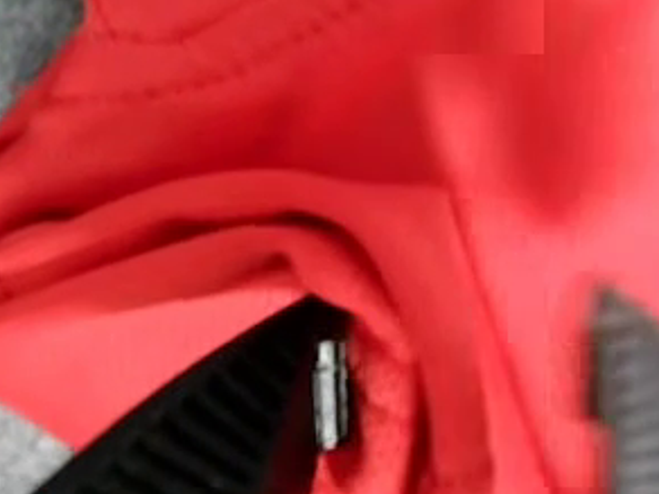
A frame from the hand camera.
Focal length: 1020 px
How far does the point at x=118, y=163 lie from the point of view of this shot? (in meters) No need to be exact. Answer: 0.14
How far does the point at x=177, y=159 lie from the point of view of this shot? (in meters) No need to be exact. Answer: 0.14
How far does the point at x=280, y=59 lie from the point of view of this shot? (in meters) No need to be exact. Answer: 0.13
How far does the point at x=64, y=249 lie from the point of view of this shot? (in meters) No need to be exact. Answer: 0.14
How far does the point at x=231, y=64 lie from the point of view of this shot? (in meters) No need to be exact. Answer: 0.14
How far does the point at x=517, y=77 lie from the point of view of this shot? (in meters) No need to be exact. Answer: 0.13
